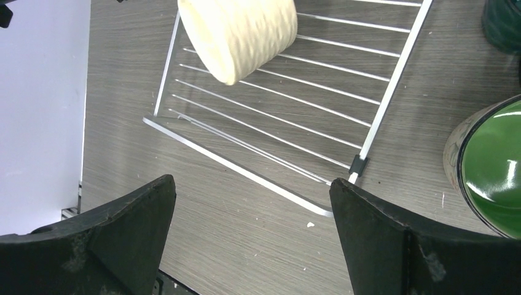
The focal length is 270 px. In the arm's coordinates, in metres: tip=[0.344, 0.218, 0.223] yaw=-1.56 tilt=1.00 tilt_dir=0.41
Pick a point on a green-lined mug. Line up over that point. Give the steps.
Green-lined mug: pixel (481, 153)
Going straight down, the gripper lands at: (341, 167)
Gap right in the picture ≈ 0.134 m
Gap up in the picture ≈ 0.017 m
Picture right, in the arm's axes = (cos(yaw), sin(yaw)) = (cos(-1.56), sin(-1.56)) = (0.011, -1.000)
Picture up, in the arm's axes = (-sin(yaw), cos(yaw)) = (1.000, 0.011)
Move = gap right × picture right + gap up × picture up = 0.134 × (0.011, -1.000) + 0.017 × (1.000, 0.011) = (0.018, -0.134) m
New position = tip + move = (0.344, 0.218) + (0.018, -0.134) = (0.362, 0.084) m
Length of the move = √(0.018² + (-0.134)²) = 0.135 m
Already lined up (within 0.02 m)? 0.135 ≥ 0.02, so no
